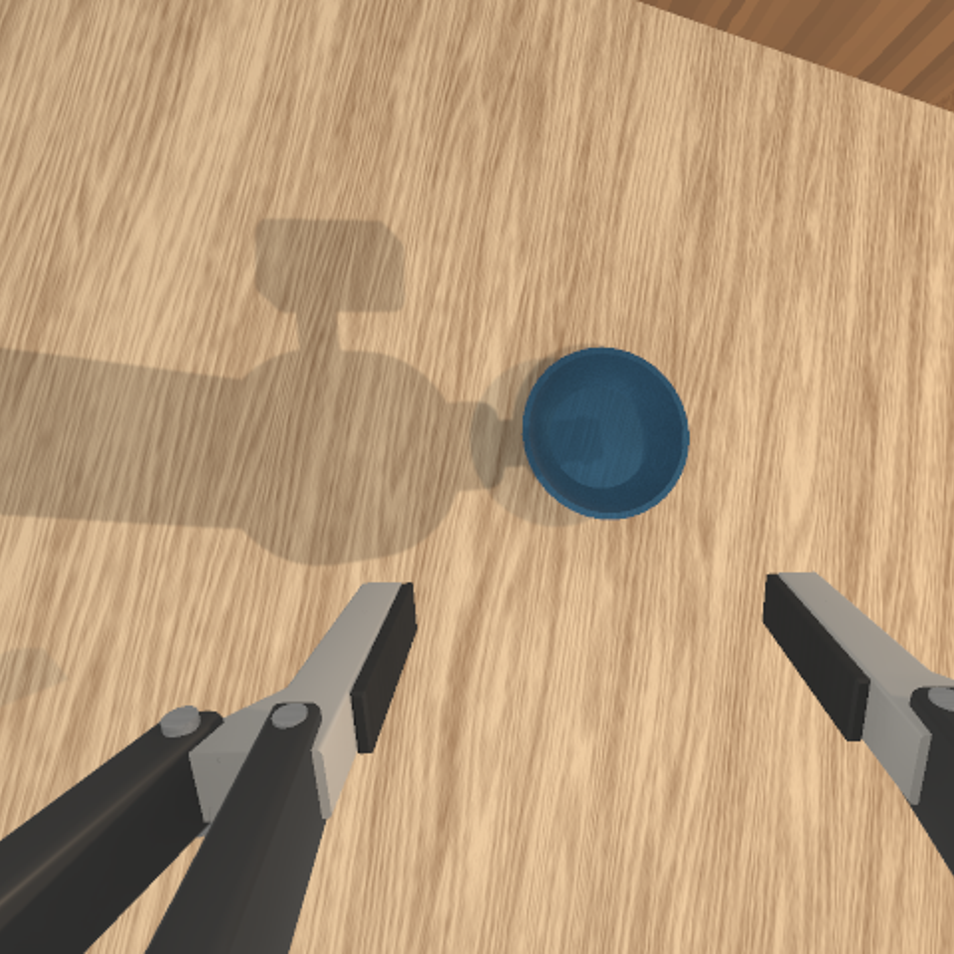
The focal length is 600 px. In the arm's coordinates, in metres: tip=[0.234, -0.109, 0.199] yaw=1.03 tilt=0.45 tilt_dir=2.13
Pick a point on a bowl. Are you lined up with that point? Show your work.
Bowl: at (605, 434)
Spot straight below the gripper: (499, 573)
Error right in the picture: about 0.050 m
Error up in the picture: about 0.061 m
Picture right, in the arm's axes = (cos(yaw), sin(yaw)) = (cos(1.03), sin(1.03)) = (0.515, 0.857)
Picture up, in the arm's axes = (-sin(yaw), cos(yaw)) = (-0.857, 0.515)
Move = error right * picture right + error up * picture up = 0.050 * (0.515, 0.857) + 0.061 * (-0.857, 0.515) = (-0.027, 0.074) m
New position = tip + move = (0.234, -0.109) + (-0.027, 0.074) = (0.207, -0.035) m
Distance to move = sqrt((-0.027)^2 + 0.074^2) = 0.079 m
Lined up (within 0.02 m)? 0.079 >= 0.02, so no
